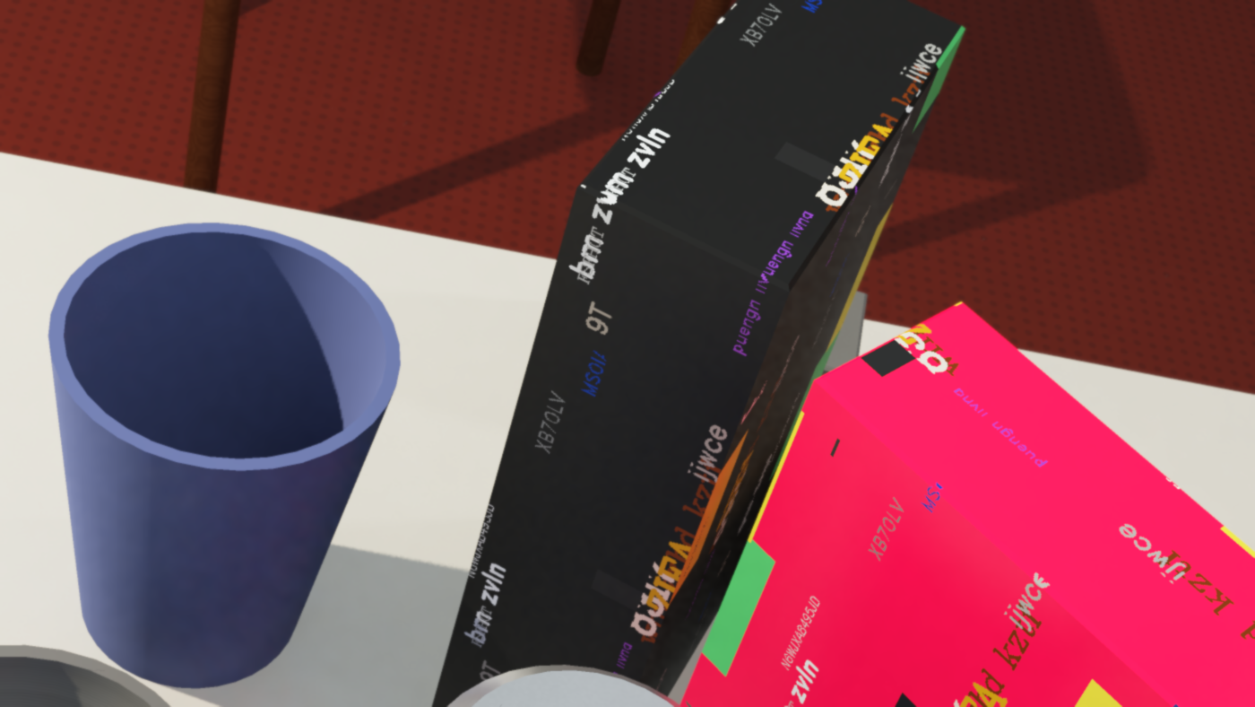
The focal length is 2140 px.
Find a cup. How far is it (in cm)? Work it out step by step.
Pixel: (213, 386)
Edge pixels: (209, 223), (263, 667)
Apparent size = √((263 − 209)² + (667 − 223)²) = 447 px
Real size ≈ 10.1 cm
Depth = focal length × real size ÷ apparent size = 2140 × 10.1 ÷ 447 = 48.4 cm
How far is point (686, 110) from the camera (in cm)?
37.7
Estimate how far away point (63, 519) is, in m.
0.502
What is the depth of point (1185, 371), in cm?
209.4
